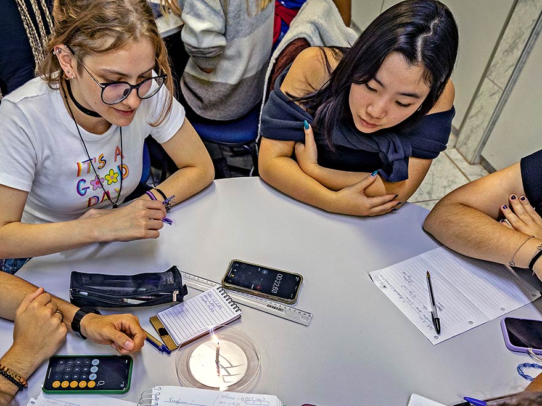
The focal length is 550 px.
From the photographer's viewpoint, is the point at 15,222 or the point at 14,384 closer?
the point at 14,384

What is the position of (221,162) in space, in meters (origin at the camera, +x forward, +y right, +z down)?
(2.32, -0.22, -0.17)

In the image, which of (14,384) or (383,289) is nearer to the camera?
(14,384)

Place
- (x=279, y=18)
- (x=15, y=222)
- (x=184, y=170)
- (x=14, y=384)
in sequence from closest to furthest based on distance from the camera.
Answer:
(x=14, y=384) → (x=15, y=222) → (x=184, y=170) → (x=279, y=18)

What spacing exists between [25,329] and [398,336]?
766 mm

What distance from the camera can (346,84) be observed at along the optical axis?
5.21ft

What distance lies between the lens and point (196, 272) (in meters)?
1.26

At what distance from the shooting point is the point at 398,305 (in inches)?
49.8

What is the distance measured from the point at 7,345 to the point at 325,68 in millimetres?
1219

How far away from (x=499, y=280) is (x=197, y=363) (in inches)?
30.4

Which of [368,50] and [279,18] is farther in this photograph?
[279,18]

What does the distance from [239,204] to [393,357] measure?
0.56 meters

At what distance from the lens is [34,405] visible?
0.95 meters

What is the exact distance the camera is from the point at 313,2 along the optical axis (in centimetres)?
201

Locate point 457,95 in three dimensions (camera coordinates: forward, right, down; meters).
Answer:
(3.30, 1.06, -0.62)

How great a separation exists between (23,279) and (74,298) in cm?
15

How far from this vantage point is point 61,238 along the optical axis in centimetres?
124

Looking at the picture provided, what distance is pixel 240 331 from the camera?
1140 mm

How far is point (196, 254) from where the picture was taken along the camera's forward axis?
4.27ft

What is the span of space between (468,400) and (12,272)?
1198 mm

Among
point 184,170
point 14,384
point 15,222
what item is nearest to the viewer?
point 14,384

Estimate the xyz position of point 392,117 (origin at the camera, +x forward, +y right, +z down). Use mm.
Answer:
(1556, 327, -236)

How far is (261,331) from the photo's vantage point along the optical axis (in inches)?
45.4
